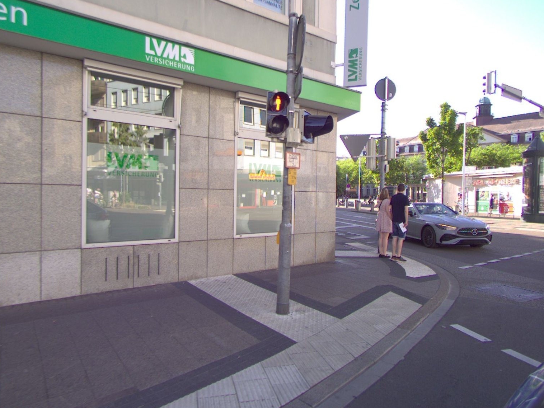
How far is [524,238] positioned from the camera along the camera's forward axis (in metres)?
13.3

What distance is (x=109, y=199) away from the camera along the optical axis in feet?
17.1

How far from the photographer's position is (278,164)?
23.8 ft

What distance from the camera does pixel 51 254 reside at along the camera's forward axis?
474cm

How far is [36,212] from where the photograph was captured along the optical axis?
15.1ft

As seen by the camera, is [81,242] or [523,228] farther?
[523,228]

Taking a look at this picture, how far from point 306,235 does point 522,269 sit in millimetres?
4571

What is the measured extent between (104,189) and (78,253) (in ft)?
3.08

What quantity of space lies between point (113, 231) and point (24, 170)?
1.42 m

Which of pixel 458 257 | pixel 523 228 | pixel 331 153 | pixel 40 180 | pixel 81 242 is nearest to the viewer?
pixel 40 180

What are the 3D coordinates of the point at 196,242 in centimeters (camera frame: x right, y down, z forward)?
(-129, 64, 606)

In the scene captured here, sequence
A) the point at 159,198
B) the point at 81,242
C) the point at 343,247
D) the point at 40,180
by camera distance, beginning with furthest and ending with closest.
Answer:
1. the point at 343,247
2. the point at 159,198
3. the point at 81,242
4. the point at 40,180

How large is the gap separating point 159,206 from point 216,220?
107 centimetres

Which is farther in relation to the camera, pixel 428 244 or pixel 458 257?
pixel 428 244

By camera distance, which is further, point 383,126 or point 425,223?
point 425,223

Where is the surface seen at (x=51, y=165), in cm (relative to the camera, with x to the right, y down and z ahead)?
(-299, -50, 469)

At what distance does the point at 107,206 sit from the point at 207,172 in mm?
1743

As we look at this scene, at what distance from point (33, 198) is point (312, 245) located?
5.23 metres

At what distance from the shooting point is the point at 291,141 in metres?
4.48

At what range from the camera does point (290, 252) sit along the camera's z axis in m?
7.36

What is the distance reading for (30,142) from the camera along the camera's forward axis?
14.9 feet

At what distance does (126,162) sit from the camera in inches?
211

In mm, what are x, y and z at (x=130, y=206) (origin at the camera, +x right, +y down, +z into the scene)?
(-2188, 44, 5412)
